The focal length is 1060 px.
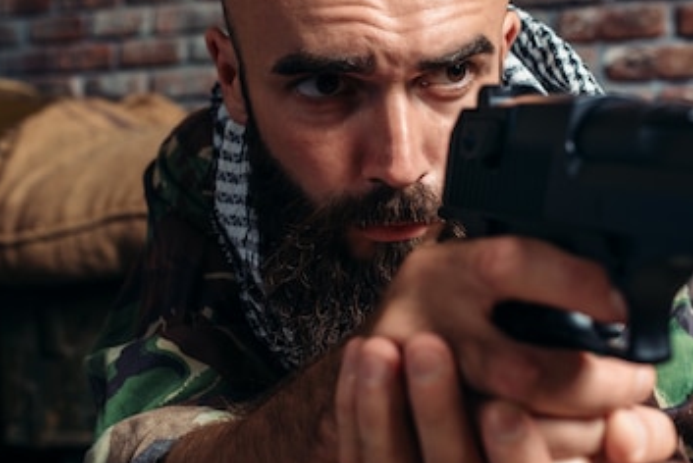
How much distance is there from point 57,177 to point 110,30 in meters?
0.85

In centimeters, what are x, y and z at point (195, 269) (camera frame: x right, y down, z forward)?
(-15, 4, 109)

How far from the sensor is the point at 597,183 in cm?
50

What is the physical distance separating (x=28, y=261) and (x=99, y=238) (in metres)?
0.15

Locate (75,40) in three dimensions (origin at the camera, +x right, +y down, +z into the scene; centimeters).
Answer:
(-67, -48, 265)

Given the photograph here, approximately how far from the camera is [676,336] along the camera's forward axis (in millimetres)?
978

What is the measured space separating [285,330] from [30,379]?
1.02 m

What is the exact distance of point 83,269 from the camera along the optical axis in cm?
177

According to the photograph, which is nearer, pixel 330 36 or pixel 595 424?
pixel 595 424

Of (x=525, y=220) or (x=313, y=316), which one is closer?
(x=525, y=220)

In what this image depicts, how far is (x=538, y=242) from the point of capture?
52 centimetres

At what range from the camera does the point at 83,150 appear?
76.2 inches

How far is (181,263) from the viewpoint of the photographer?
1100 mm

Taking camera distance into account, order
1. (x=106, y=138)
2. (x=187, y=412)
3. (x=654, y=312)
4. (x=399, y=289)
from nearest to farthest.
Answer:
(x=654, y=312) < (x=399, y=289) < (x=187, y=412) < (x=106, y=138)

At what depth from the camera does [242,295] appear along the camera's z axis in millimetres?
1074

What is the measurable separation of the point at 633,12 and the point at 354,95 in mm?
1169

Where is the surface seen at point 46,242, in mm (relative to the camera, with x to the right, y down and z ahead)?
(-498, 18, 1781)

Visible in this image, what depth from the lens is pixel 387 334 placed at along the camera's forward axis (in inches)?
22.3

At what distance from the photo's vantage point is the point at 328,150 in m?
0.95

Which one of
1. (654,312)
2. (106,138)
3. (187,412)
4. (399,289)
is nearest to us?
(654,312)

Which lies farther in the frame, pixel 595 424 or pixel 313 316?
pixel 313 316

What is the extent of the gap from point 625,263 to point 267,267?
552 millimetres

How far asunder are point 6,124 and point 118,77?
1.82ft
